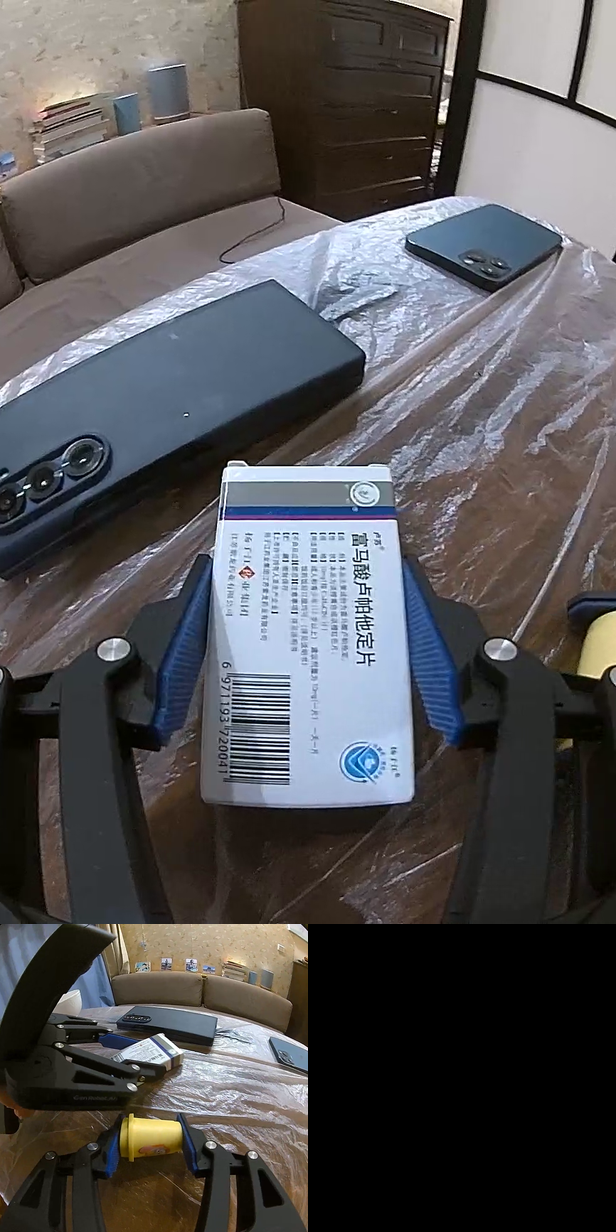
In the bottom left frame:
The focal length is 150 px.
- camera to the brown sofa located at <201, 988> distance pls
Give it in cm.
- About 110.2 centimeters
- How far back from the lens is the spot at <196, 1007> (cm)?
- About 120.5 centimeters
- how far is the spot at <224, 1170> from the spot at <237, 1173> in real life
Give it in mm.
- About 18 millimeters
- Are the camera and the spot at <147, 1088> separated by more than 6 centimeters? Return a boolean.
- True
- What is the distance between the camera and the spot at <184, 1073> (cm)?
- About 15.9 centimeters
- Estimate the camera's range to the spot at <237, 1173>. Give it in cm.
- About 5.7 centimeters
